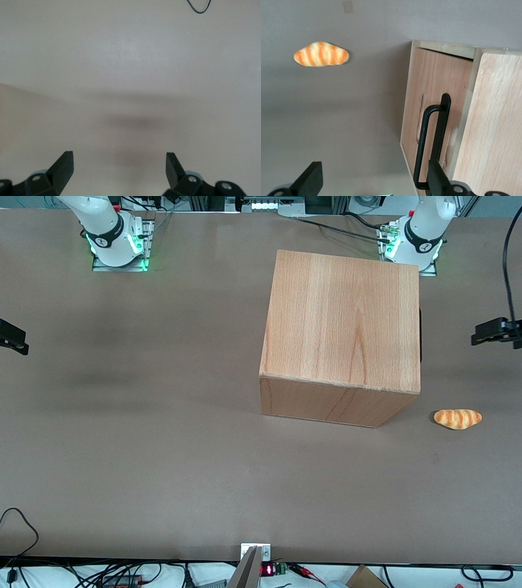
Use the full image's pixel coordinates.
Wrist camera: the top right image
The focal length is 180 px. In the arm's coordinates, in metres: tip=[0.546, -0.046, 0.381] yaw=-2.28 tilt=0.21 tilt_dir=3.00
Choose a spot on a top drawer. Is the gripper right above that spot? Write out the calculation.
Top drawer: pixel (430, 92)
Spot straight below the gripper: (367, 71)
Offset right in the image ≈ 0.121 m
Offset up in the image ≈ -0.006 m
Image right, in the arm's axes = (cos(yaw), sin(yaw)) = (cos(-2.28), sin(-2.28)) = (-0.651, -0.759)
Image up, in the arm's axes = (-sin(yaw), cos(yaw)) = (0.759, -0.651)
Move = offset right × image right + offset up × image up = 0.121 × (-0.651, -0.759) + (-0.006) × (0.759, -0.651) = (-0.083, -0.088) m
Target = tip + move = (0.546, -0.046) + (-0.083, -0.088) = (0.463, -0.134) m
Distance to move = √((-0.083)² + (-0.088)²) = 0.121 m
Lined up (within 0.02 m)? 0.121 ≥ 0.02, so no
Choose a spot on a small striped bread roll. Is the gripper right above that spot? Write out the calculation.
Small striped bread roll: pixel (321, 54)
Spot straight below the gripper: (367, 71)
Offset right in the image ≈ -0.113 m
Offset up in the image ≈ 0.055 m
Image right, in the arm's axes = (cos(yaw), sin(yaw)) = (cos(-2.28), sin(-2.28)) = (-0.651, -0.759)
Image up, in the arm's axes = (-sin(yaw), cos(yaw)) = (0.759, -0.651)
Move = offset right × image right + offset up × image up = -0.113 × (-0.651, -0.759) + 0.055 × (0.759, -0.651) = (0.115, 0.050) m
Target = tip + move = (0.546, -0.046) + (0.115, 0.050) = (0.661, 0.004) m
Distance to move = √(0.115² + 0.050²) = 0.125 m
Lined up (within 0.02 m)? 0.125 ≥ 0.02, so no
